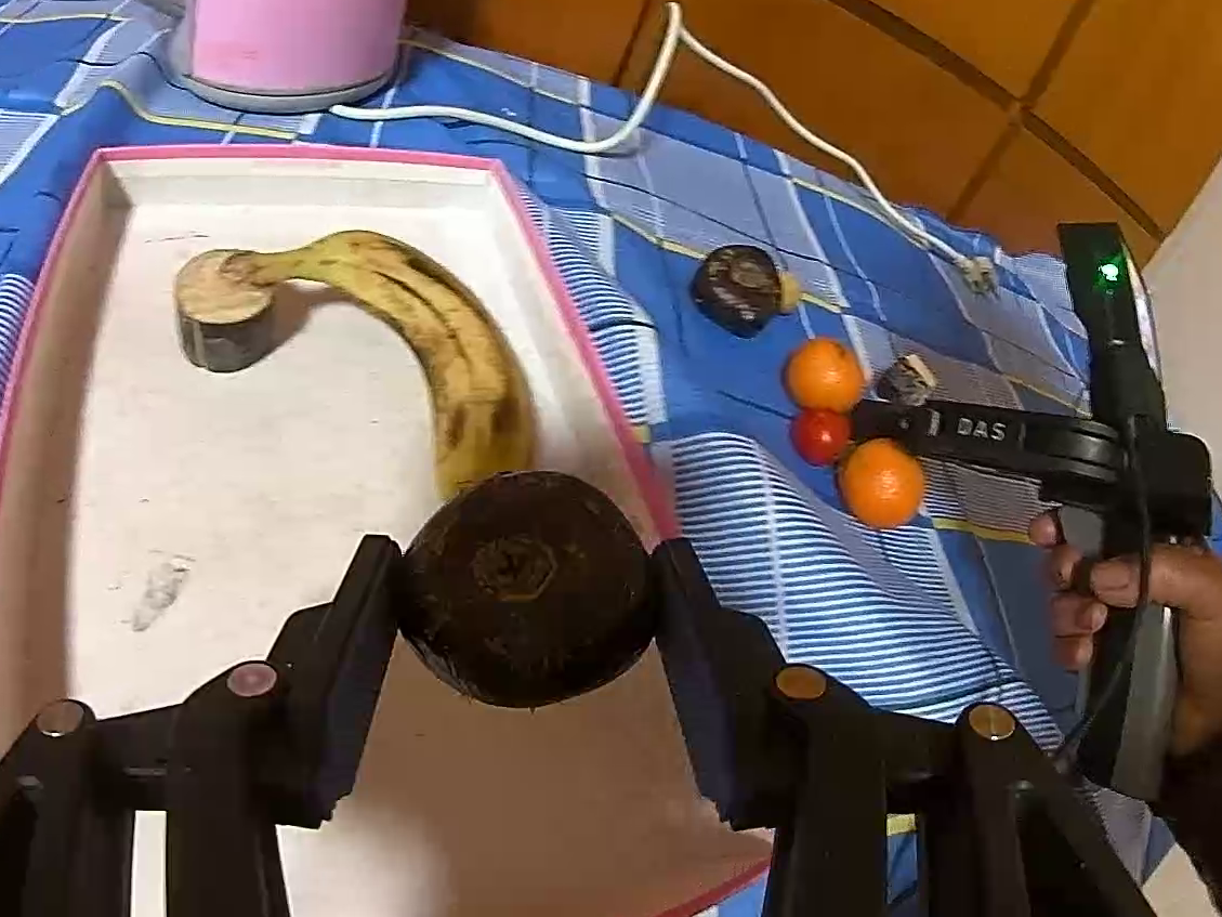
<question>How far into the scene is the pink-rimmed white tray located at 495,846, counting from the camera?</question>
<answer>From the lens, the pink-rimmed white tray located at 495,846 is about 0.136 m away.</answer>
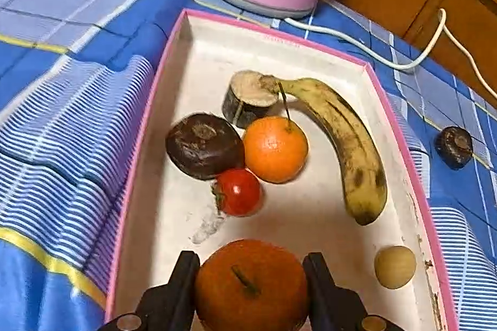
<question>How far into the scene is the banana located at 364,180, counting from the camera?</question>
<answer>From the lens, the banana located at 364,180 is about 0.198 m away.</answer>
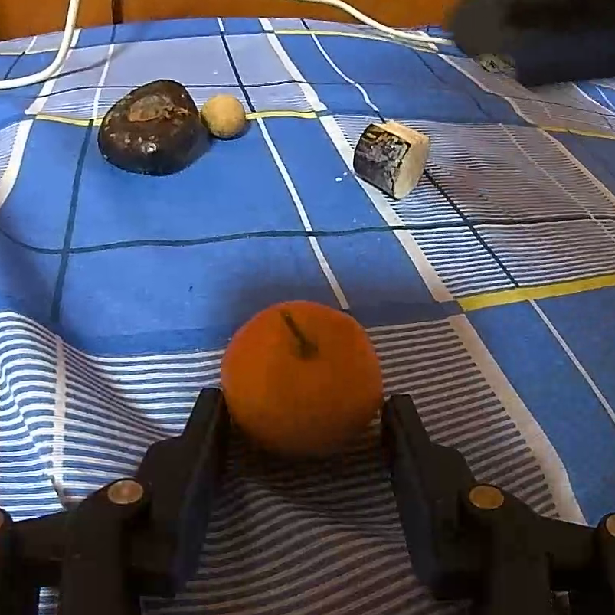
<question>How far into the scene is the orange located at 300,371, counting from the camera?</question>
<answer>From the lens, the orange located at 300,371 is about 0.100 m away.</answer>
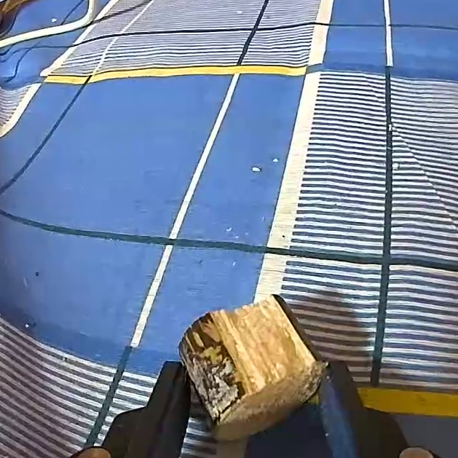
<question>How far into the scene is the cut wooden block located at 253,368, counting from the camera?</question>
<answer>From the lens, the cut wooden block located at 253,368 is about 0.102 m away.</answer>
